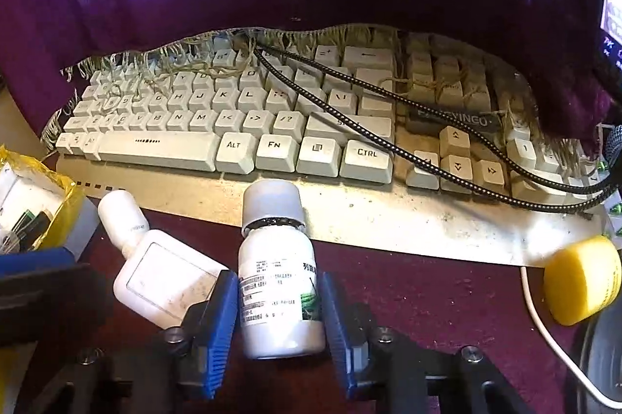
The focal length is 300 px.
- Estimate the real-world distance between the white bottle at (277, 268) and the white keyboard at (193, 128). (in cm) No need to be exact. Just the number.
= 11
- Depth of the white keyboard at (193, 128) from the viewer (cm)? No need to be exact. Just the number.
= 18
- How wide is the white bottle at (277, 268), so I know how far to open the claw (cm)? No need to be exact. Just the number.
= 3
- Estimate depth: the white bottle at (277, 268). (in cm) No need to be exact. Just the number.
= 11
